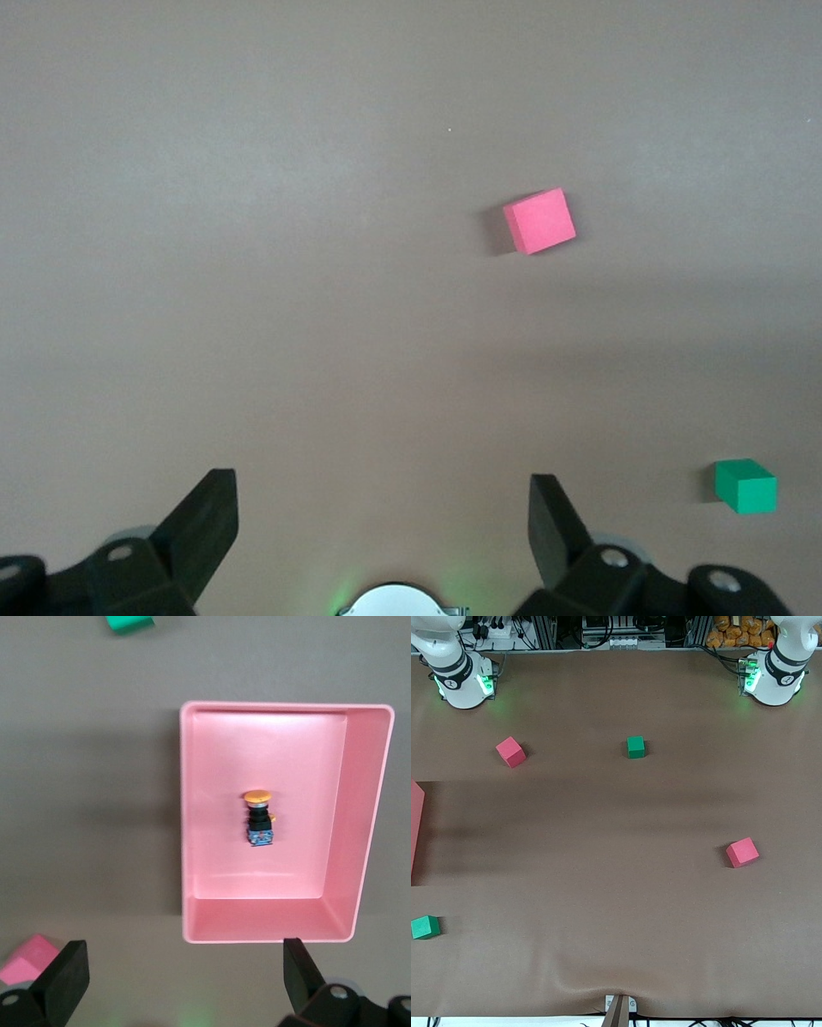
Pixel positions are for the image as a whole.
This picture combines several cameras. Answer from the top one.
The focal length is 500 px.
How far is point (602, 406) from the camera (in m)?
0.665
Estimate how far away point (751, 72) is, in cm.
58.4
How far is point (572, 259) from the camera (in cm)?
62.8
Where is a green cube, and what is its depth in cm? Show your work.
Pixel: (745, 485)
Endpoints: (745, 458), (745, 513)
Apparent span = 513 - 458 = 55 px
Physical span: about 7.3 cm
Distance from the camera = focal length * physical span / apparent span = 500 * 7.3 / 55 = 66.4 cm
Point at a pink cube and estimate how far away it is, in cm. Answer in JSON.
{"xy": [540, 222], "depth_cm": 56.3}
